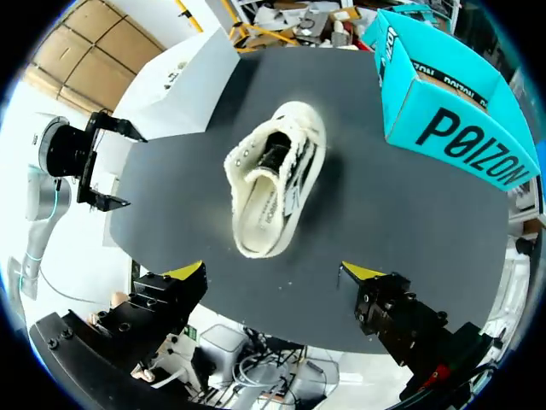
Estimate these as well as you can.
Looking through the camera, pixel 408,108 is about 0.162 metres away.
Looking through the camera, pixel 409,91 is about 0.138 metres away.
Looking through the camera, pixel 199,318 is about 1.075 metres away.
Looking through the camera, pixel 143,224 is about 0.387 metres away.
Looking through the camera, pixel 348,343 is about 0.212 metres away.
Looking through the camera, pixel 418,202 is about 0.226 metres away.
